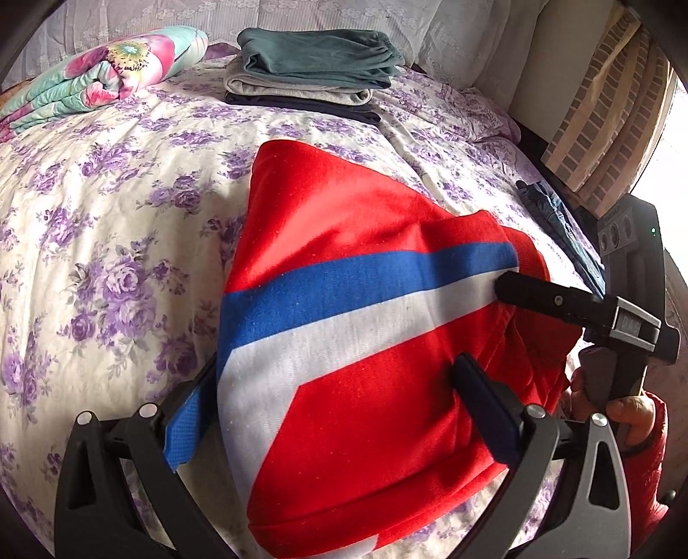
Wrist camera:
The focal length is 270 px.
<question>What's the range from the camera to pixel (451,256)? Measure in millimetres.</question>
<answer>Approx. 123 mm.</answer>
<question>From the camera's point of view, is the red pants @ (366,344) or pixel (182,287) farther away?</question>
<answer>Pixel (182,287).</answer>
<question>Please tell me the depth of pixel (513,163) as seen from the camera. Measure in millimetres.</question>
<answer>Approx. 579 mm.</answer>
